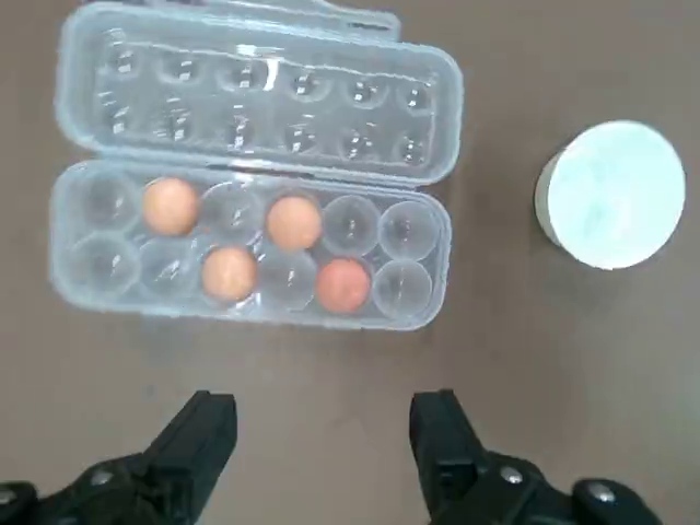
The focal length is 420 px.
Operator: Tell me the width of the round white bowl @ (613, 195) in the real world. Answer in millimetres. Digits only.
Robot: 121
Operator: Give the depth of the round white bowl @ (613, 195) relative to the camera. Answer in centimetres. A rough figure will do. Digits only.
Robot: 34
